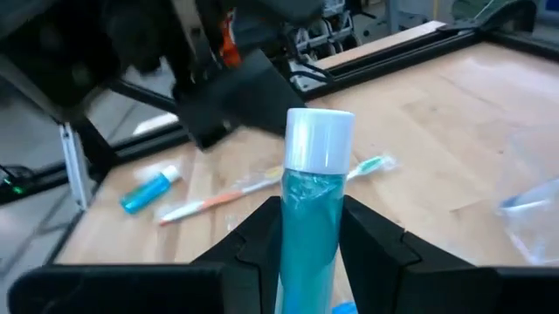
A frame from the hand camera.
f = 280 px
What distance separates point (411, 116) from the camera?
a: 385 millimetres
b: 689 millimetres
a
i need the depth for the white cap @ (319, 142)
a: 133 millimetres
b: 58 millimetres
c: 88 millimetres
c
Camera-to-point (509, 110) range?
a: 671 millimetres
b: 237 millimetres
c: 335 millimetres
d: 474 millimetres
c
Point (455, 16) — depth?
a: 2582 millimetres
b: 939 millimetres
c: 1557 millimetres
a
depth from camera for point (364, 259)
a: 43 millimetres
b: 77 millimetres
b
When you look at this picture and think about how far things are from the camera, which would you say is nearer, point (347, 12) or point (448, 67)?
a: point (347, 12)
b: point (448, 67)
b
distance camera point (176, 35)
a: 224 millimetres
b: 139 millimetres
b
